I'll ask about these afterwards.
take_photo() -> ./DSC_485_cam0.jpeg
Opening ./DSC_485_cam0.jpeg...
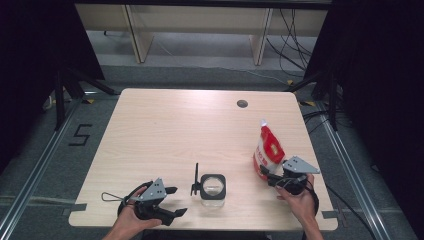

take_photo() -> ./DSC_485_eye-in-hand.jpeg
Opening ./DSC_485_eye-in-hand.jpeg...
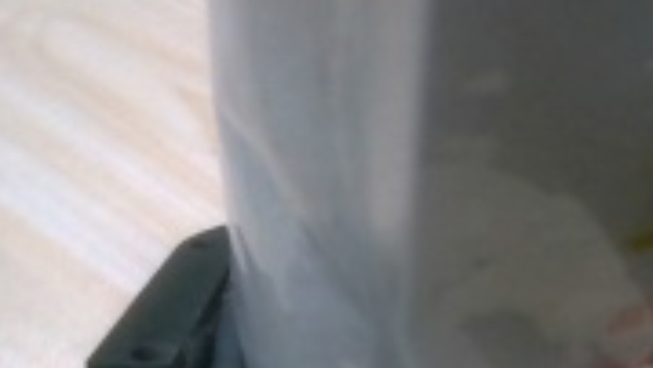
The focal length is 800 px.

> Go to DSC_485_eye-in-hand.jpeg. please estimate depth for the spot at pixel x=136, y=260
roughly 8in
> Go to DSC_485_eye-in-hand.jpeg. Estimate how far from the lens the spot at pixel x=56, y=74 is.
roughly 11in
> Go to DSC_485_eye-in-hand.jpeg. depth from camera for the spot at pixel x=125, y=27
roughly 12in
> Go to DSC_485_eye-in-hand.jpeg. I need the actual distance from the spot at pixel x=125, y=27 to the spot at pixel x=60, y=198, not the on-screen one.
roughly 4in
